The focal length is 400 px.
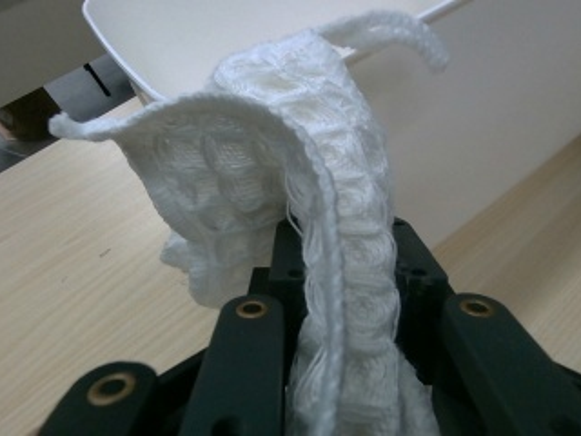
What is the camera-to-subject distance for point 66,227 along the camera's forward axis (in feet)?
1.089

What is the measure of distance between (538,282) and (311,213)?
180 millimetres

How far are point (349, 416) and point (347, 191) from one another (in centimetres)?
4.1

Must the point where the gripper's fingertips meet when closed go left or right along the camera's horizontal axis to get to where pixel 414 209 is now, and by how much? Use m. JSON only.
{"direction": "right", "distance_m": 0.047}

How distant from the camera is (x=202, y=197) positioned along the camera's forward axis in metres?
0.096

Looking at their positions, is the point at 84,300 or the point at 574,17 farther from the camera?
the point at 84,300

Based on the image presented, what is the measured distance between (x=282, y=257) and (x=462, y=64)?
0.357 feet

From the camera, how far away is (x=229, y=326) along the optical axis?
68mm

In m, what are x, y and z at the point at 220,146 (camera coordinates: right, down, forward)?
(-0.016, -0.016, 0.089)

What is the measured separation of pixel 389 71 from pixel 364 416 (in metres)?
0.093

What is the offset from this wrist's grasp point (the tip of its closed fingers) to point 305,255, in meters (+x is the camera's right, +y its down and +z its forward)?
(-0.012, 0.000, -0.029)

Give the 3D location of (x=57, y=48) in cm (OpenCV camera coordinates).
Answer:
(-83.4, -60.9, 144.2)

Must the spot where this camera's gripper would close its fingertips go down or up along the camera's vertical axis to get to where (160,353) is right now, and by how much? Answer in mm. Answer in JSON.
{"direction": "down", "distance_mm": 72}

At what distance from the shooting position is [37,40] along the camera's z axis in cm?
139.8

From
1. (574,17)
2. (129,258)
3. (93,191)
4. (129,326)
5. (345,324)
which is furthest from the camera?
(93,191)

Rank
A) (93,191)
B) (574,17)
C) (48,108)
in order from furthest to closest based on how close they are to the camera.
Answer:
(48,108), (93,191), (574,17)

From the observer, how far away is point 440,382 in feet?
0.235

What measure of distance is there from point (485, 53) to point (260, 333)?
0.143 meters

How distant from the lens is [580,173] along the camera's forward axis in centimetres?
24.1

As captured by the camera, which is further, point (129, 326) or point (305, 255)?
point (129, 326)

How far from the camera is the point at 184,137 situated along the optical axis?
0.294 feet

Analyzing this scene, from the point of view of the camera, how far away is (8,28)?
1.337m

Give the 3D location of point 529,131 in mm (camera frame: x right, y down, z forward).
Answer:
(133, -48, 212)

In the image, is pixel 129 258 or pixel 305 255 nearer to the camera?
pixel 305 255

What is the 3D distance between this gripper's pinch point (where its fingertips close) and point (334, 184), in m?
0.039

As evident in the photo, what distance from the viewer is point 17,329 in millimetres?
274

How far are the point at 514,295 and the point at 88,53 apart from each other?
5.577 ft
